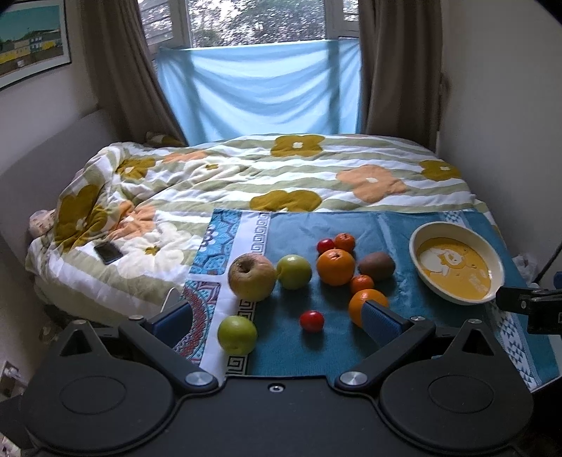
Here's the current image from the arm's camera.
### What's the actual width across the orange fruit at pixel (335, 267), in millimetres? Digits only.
59

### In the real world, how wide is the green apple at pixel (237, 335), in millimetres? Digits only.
51

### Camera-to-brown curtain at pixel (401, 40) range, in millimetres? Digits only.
1023

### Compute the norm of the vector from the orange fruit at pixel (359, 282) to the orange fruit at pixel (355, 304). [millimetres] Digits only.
48

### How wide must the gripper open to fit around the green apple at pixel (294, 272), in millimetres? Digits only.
53

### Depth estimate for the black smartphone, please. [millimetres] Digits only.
798

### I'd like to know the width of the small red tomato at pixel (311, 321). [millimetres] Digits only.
34

